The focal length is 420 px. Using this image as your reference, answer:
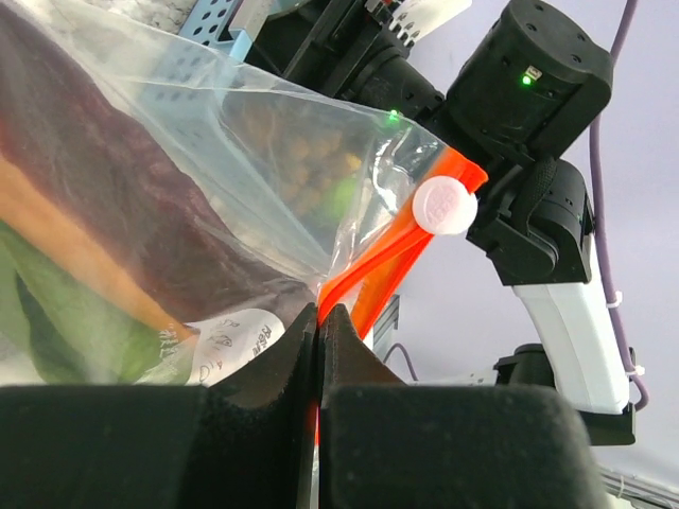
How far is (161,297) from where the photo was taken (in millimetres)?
218

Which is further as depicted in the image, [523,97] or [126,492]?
[523,97]

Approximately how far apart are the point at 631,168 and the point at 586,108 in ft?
1.858

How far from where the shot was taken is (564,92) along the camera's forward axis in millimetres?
207

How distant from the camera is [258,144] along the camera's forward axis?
0.755 feet

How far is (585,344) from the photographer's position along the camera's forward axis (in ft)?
1.103

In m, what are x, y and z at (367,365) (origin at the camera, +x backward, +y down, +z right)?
(-0.088, 0.022, 0.005)

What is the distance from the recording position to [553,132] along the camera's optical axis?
22.7 centimetres

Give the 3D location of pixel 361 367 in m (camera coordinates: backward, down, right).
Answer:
(-0.087, 0.022, 0.004)

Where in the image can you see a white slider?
[446, 205]

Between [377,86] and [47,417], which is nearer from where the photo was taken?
[47,417]

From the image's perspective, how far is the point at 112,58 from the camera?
9.46 inches

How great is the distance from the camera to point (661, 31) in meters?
0.593

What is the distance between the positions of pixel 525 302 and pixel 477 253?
0.523m

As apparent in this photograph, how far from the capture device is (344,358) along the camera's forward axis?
0.092 meters

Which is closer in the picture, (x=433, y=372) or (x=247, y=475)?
(x=247, y=475)

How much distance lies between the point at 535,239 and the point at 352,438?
0.849 feet

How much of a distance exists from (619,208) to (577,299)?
495mm
